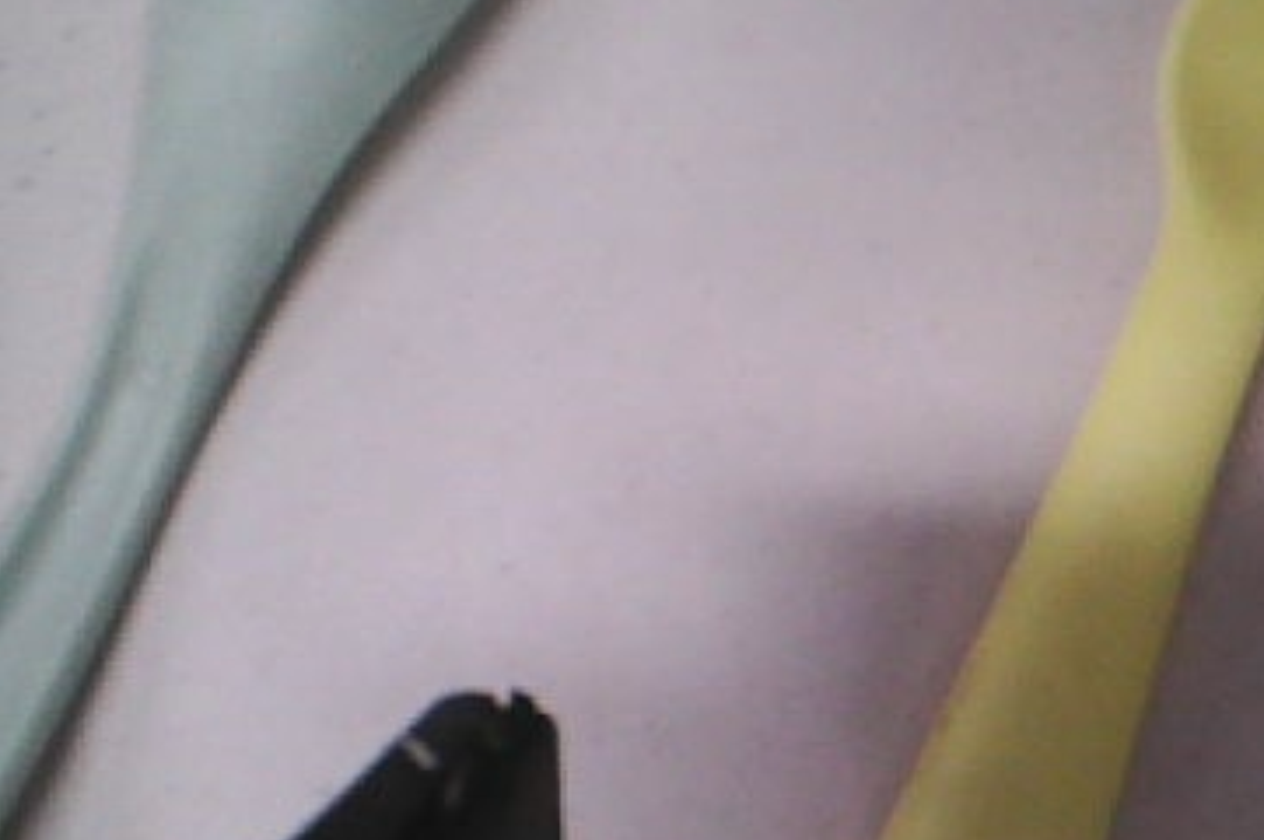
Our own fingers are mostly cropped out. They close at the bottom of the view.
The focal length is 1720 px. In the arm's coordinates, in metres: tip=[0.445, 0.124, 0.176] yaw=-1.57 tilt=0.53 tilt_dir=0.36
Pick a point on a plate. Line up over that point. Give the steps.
Plate: at (656, 411)
Going straight down, the gripper lands at: (1020, 743)
Offset right in the image ≈ -0.038 m
Offset up in the image ≈ 0.033 m
Image right, in the arm's axes = (cos(yaw), sin(yaw)) = (cos(-1.57), sin(-1.57)) = (0.001, -1.000)
Image up, in the arm's axes = (-sin(yaw), cos(yaw)) = (1.000, 0.001)
Move = offset right × image right + offset up × image up = -0.038 × (0.001, -1.000) + 0.033 × (1.000, 0.001) = (0.033, 0.038) m
Goal = tip + move = (0.445, 0.124) + (0.033, 0.038) = (0.478, 0.162) m
Length of the move = √(0.033² + 0.038²) = 0.050 m
Lined up before moving (within 0.02 m)? 0.050 ≥ 0.02, so no
